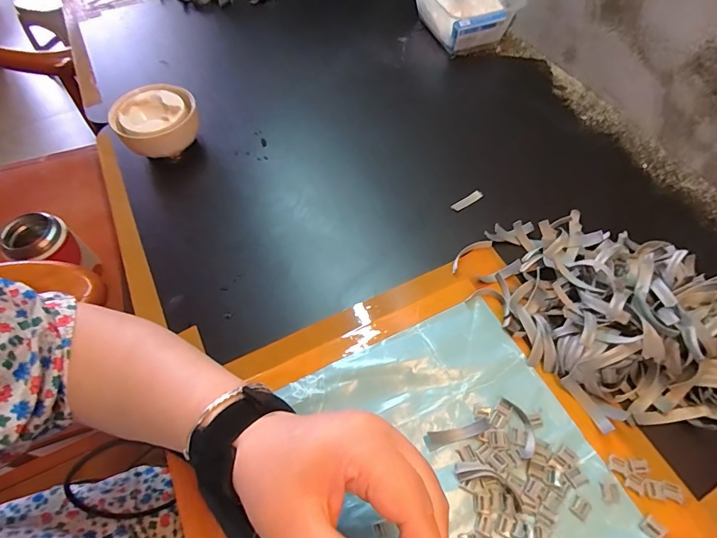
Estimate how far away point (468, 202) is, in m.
0.432
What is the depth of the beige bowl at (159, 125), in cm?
47.6
